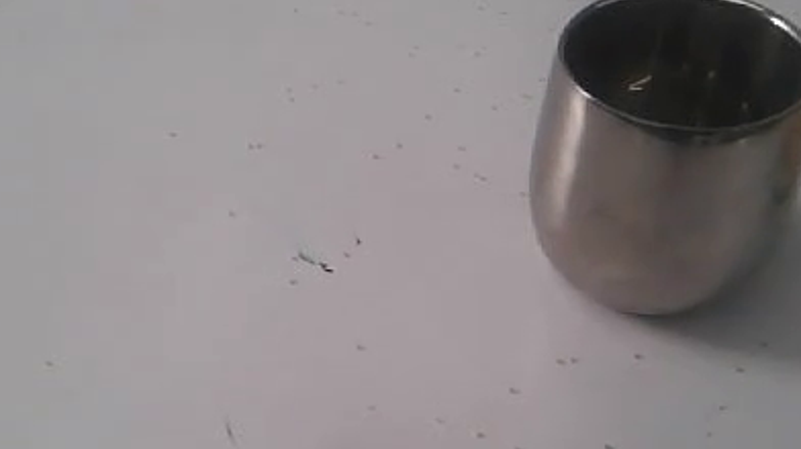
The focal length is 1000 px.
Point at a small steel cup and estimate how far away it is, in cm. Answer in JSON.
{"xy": [679, 107], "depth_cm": 30.3}
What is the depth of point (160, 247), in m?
0.32
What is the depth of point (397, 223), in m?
0.32
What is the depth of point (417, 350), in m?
0.28
